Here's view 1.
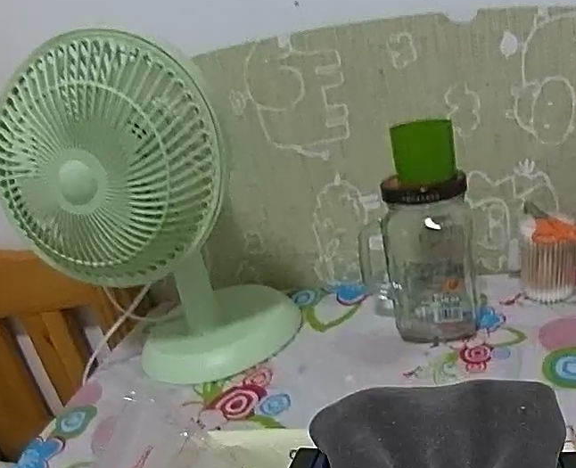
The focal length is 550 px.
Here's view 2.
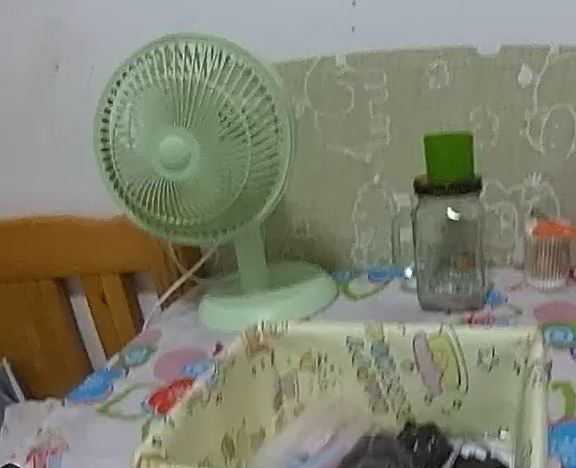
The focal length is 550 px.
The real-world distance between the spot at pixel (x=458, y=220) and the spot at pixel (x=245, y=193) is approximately 21.4 centimeters.
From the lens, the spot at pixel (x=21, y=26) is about 82.7 centimeters away.
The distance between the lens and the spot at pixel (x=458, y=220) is 53.5 centimeters.
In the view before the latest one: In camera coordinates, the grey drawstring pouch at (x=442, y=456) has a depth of 9.5 centimeters.
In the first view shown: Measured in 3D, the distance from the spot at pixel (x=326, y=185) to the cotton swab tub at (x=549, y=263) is 24.9 centimeters.
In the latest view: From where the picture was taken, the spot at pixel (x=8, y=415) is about 74.1 centimeters away.
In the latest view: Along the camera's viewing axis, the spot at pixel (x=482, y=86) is 61.8 centimeters out.
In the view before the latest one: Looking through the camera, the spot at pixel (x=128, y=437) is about 14.3 centimeters away.
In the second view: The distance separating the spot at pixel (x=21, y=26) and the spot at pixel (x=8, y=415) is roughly 62.1 centimeters.
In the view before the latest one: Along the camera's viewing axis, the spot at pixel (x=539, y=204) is 53.0 centimeters out.
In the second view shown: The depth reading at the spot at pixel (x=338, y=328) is 35.0 centimeters.
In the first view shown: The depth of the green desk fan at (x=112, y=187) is 39.7 centimeters.
